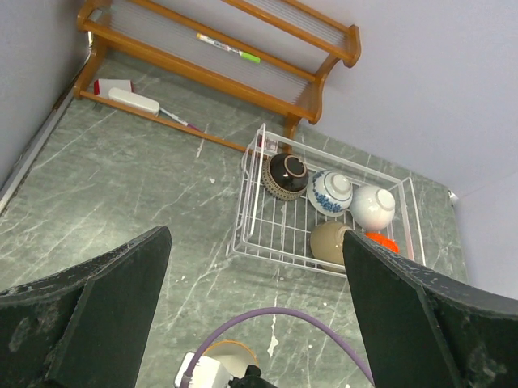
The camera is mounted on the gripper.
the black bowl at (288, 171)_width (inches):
3.7
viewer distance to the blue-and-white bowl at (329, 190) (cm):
70.4
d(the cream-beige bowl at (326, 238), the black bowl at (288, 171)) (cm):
15.9
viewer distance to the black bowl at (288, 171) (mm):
665
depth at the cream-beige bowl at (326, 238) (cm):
64.8
